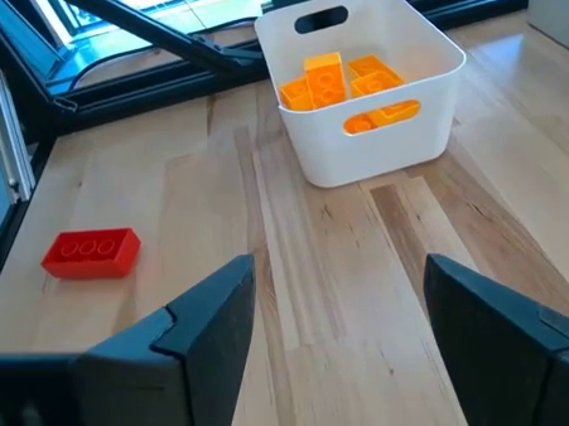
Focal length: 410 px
Keeping the red block near <91, 255> visible while masking the orange block near <321, 66>, from which side of the image should a card slide in: left or right?

right

Would a robot that believes the orange block near <321, 66> is further right than the red block near <91, 255> in this view be mistaken?

no

A curtain is lowered over the photo from its top edge. Which of the red block near <91, 255> or the orange block near <321, 66> gets covered first?

the orange block

A horizontal line sweeps down the photo from the top edge. Which of the red block near <91, 255> or the orange block near <321, 66> does it touch first?

the orange block

